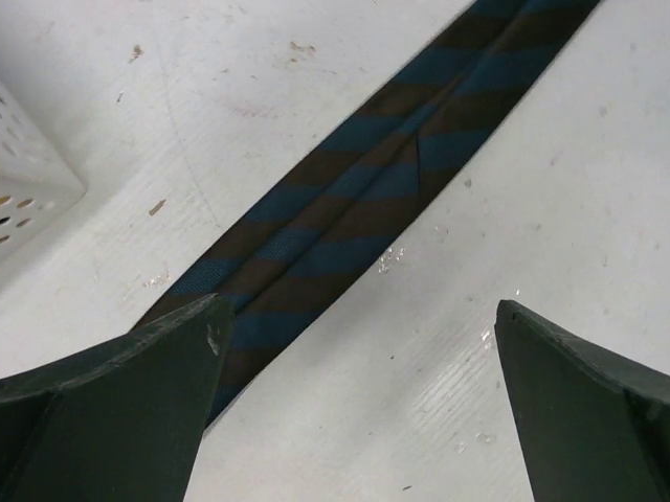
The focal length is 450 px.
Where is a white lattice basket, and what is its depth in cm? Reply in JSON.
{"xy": [19, 188], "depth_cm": 21.0}
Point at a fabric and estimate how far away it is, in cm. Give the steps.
Location: (315, 232)
Edges: (332, 133), (414, 218)
Size in pixels = √((414 − 332)² + (218 − 133)²) = 118 px
Actual size ≈ 7.0 cm
Depth = focal length × actual size ÷ size in pixels = 450 × 7.0 ÷ 118 = 26.7 cm
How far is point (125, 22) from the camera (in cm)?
26.7
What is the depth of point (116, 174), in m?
0.267
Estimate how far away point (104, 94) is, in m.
0.267
